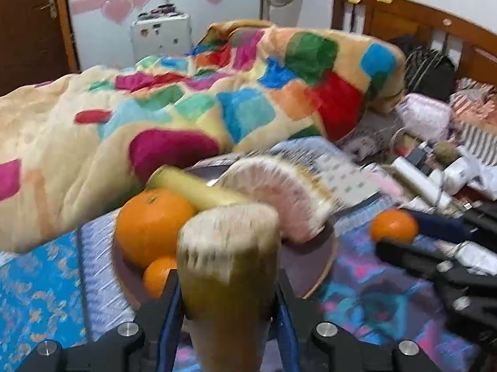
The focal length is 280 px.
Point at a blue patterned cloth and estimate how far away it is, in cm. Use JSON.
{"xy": [20, 301], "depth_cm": 19.5}
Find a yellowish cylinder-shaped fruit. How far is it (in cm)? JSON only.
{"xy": [228, 246], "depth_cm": 8.1}
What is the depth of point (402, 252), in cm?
13.6
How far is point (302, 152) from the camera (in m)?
0.332
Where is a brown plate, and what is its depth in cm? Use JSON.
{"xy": [307, 262], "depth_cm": 21.1}
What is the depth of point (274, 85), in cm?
61.9
